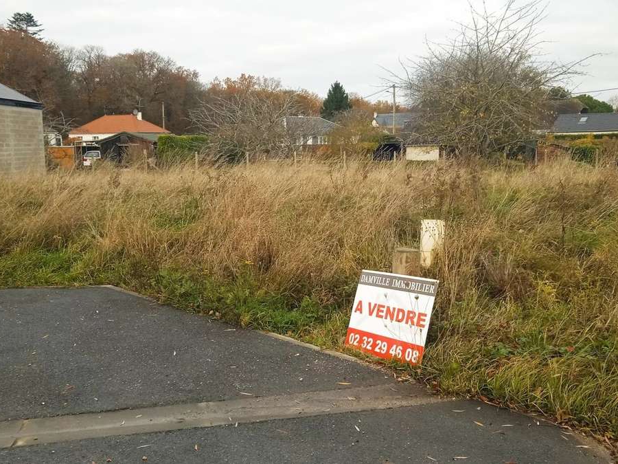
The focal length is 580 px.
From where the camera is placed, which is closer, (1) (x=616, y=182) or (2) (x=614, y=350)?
(2) (x=614, y=350)

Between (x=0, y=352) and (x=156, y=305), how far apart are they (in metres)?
1.57

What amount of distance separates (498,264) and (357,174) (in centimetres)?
435

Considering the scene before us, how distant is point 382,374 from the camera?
424 cm

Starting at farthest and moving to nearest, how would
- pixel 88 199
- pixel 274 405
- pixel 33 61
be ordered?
1. pixel 33 61
2. pixel 88 199
3. pixel 274 405

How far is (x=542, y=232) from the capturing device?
6.78 m

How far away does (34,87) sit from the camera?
64010 mm

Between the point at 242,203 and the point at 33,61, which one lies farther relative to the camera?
the point at 33,61

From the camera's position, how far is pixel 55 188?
9.39 metres

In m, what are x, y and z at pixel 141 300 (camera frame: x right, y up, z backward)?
(-1.75, -0.72, -6.07)

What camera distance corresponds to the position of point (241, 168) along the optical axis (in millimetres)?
10567

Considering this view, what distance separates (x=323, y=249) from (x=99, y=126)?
73.7 m

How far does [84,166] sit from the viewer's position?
45.2ft

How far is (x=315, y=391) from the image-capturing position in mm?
3955

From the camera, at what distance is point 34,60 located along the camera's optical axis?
211 ft

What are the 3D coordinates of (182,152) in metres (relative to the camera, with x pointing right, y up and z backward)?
(-3.55, 2.22, -16.31)

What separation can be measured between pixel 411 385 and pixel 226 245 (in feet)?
9.89

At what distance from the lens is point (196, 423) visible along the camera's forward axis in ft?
11.4

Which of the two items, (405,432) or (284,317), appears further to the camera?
(284,317)

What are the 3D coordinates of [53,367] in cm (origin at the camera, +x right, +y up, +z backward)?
(-191, -101, -434)

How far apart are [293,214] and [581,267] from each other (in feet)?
11.1

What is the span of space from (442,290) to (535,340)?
0.93m

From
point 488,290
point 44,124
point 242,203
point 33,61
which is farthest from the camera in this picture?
point 33,61
